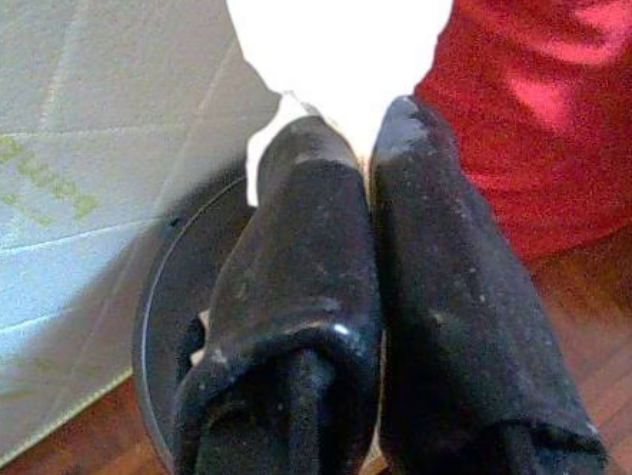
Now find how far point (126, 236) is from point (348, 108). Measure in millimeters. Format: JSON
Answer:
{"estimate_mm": 375}
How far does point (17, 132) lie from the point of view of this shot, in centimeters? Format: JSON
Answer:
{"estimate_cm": 29.3}
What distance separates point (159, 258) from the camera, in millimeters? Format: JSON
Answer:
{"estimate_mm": 435}
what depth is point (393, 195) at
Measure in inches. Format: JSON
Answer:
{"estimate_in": 2.7}
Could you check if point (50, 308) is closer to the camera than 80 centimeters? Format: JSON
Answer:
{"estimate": true}
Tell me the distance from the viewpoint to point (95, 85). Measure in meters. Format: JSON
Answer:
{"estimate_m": 0.298}
